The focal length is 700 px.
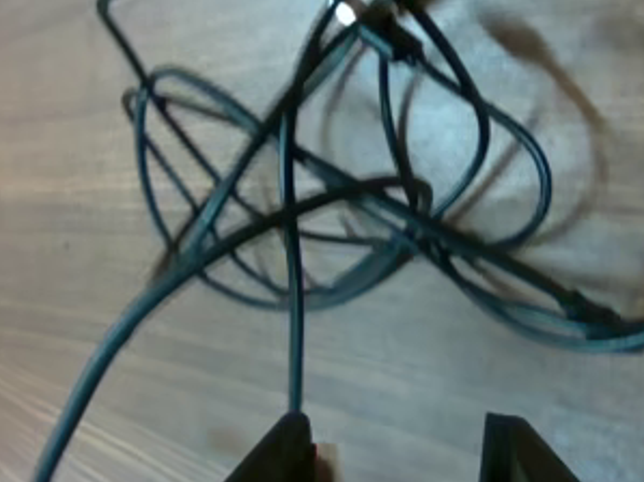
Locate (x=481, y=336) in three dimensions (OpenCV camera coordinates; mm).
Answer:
(54, 32, 232)

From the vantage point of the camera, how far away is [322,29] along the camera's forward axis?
0.259 m

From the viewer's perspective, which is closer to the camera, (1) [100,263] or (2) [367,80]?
(2) [367,80]

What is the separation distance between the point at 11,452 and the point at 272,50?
398 millimetres

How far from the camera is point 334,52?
0.258 metres

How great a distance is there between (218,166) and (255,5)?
7.4 centimetres

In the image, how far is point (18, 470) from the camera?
0.535m

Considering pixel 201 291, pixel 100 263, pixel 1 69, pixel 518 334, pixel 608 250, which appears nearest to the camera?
pixel 608 250

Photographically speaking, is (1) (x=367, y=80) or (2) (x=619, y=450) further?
(1) (x=367, y=80)

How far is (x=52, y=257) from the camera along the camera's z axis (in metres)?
0.450

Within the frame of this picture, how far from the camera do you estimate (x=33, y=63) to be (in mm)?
434

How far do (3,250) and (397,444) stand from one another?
0.345m

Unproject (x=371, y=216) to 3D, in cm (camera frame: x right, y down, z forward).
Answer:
(1.9, -0.9, 25.8)

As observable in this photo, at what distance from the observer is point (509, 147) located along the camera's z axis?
21.3 cm

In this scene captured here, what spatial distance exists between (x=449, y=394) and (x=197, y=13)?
0.198 meters

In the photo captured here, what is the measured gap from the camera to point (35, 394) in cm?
49.6

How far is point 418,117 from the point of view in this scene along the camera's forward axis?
0.774ft
